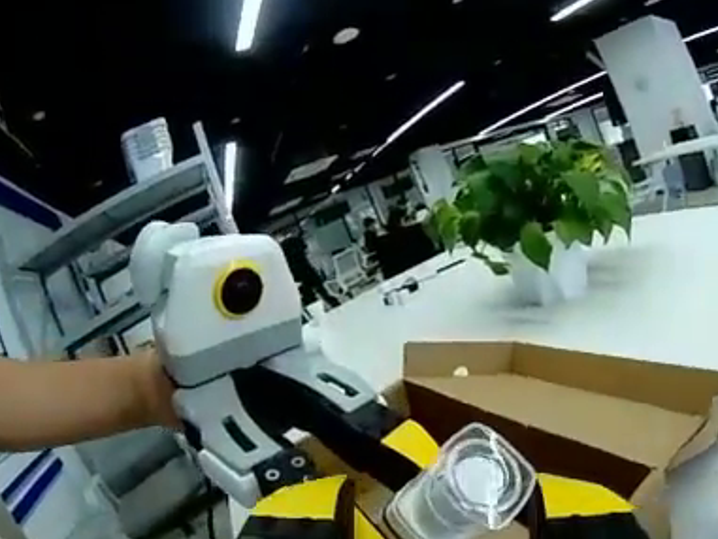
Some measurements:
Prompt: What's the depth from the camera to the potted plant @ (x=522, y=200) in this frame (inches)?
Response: 22.8 in

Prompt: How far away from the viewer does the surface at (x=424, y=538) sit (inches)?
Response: 3.9 in

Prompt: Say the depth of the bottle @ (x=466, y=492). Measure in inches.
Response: 3.5 in

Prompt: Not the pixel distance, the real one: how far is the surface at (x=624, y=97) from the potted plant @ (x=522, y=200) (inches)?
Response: 210.5 in

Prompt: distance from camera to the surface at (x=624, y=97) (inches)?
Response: 163.6 in

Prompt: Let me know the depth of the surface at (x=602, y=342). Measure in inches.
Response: 17.1 in

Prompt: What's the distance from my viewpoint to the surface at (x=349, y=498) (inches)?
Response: 3.8 in

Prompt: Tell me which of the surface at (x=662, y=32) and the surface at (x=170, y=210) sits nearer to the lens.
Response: the surface at (x=170, y=210)

